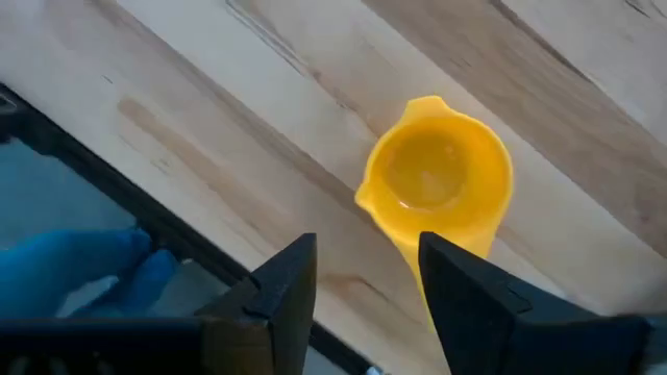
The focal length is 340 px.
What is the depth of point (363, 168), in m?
0.21
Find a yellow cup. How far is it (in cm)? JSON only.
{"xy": [443, 174], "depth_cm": 20.2}
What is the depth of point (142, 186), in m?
0.23
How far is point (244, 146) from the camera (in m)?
0.21
